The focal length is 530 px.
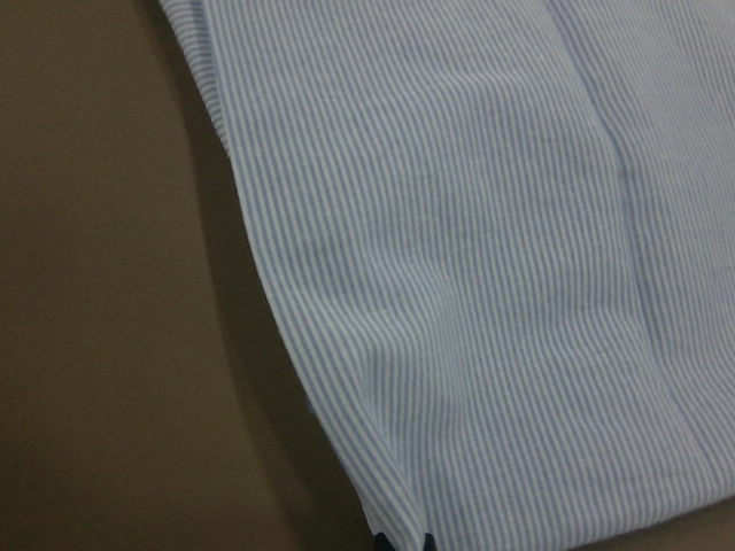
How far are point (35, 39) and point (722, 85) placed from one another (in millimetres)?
262

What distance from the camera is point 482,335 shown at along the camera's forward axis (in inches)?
6.77

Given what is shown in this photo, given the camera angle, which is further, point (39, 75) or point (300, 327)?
point (39, 75)

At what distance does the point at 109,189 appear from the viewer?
17.0 cm

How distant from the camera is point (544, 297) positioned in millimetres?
176

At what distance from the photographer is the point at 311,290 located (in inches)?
6.19

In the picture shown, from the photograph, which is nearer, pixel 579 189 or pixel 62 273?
pixel 62 273

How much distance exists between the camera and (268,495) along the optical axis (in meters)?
0.15

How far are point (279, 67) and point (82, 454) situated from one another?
0.13 meters

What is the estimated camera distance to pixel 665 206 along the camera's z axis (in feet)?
0.62

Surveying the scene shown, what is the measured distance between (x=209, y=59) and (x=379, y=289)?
0.09 metres

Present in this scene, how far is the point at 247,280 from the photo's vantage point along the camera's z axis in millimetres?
170

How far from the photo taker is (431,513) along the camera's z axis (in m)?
0.16

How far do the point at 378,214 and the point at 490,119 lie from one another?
55 mm

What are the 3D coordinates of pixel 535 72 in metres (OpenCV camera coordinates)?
(0.060, -0.074, 0.192)

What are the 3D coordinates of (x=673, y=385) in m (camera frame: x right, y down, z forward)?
(0.104, 0.036, 0.181)

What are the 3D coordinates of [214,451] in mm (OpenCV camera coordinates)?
(-45, 51, 156)

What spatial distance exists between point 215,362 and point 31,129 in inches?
3.78

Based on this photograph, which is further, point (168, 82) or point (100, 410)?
point (168, 82)

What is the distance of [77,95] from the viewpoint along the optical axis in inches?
6.93
